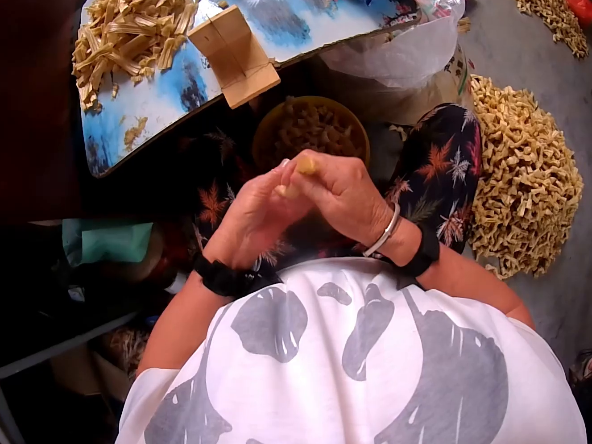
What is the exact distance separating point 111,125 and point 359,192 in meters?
0.405

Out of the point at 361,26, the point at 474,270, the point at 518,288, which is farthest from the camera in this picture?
the point at 518,288

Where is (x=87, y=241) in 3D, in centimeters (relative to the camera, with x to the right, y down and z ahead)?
(-50.9, 4.2, 53.2)

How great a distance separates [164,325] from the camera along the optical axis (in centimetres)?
29.1

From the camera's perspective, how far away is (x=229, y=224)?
1.032ft

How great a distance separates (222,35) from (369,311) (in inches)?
14.30

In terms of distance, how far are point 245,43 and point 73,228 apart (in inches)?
28.97

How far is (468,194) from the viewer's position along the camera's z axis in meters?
0.379

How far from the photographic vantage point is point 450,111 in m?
0.397

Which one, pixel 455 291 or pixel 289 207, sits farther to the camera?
pixel 289 207

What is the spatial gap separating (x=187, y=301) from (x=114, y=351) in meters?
0.516

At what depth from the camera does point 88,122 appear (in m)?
0.369

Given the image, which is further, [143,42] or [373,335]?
[143,42]

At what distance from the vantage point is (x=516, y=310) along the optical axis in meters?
0.242

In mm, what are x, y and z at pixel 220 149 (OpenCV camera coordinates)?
(-119, -115, 414)

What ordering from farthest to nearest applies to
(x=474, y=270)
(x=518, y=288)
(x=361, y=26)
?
1. (x=518, y=288)
2. (x=361, y=26)
3. (x=474, y=270)

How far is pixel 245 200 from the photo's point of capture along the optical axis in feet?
1.046

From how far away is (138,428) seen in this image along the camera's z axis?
15.4 centimetres

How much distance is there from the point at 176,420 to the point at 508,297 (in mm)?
378

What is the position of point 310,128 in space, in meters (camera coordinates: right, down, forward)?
(0.030, -0.197, 0.558)

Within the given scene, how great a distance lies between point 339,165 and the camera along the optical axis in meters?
0.266

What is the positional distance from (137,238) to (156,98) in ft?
1.508

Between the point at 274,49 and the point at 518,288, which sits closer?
the point at 274,49
